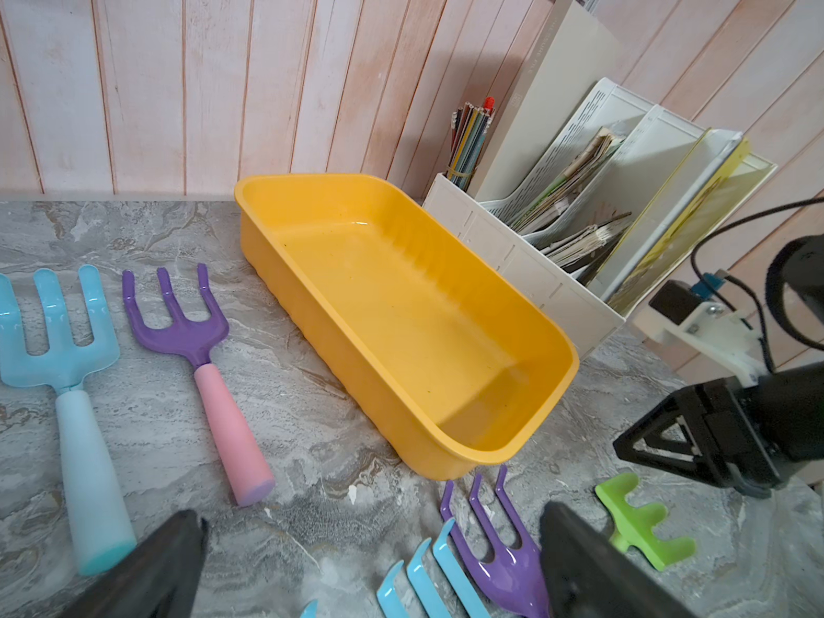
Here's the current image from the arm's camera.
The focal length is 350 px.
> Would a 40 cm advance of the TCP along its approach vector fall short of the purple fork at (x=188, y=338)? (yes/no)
No.
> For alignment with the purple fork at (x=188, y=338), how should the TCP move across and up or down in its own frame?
Left: 15 cm / down: 5 cm.
